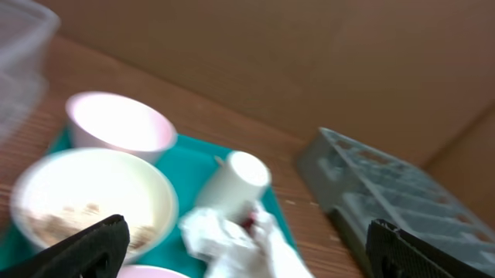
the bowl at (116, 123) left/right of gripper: Left
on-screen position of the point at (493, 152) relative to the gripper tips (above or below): Above
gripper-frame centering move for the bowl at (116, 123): 18.0 cm to the left; 5.8 cm down
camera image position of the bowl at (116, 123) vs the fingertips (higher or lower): Higher
